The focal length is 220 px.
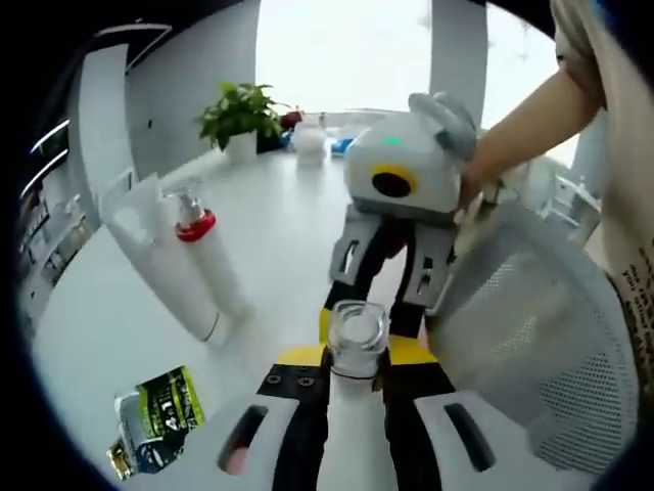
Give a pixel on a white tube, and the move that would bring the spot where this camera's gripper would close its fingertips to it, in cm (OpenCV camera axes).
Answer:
[164,266], offset (-13.9, -3.9, -0.3)

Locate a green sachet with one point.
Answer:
[164,414]

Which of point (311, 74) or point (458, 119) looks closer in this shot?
point (458, 119)

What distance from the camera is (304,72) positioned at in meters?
1.57

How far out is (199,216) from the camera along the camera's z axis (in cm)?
15.9

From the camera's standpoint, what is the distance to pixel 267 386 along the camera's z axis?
2.57 inches

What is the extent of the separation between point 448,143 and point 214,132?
2.912 feet

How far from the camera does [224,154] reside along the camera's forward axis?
985mm

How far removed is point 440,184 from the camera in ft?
0.34

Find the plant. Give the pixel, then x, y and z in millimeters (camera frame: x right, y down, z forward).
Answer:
(241, 113), at (-415, -537, 638)

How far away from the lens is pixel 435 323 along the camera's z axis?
23.5 centimetres

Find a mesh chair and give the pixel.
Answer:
(532, 348)

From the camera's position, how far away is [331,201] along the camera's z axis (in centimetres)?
47.3

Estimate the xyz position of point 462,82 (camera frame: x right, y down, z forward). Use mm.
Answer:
(1127, -1671, 1420)

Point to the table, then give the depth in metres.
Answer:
(286,220), 0.407 metres

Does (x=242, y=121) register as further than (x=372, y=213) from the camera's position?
Yes

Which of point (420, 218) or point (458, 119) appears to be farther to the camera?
point (420, 218)

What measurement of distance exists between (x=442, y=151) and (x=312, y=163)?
654 mm

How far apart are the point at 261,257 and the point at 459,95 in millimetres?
2328

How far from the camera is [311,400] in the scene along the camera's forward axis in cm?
6.0

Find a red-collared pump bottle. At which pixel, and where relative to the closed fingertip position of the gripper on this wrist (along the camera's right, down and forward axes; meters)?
(209, 261), offset (-0.126, -0.041, 0.047)

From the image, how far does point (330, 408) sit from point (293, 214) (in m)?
0.36

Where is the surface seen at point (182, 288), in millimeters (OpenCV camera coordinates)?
(-140, 32, 140)
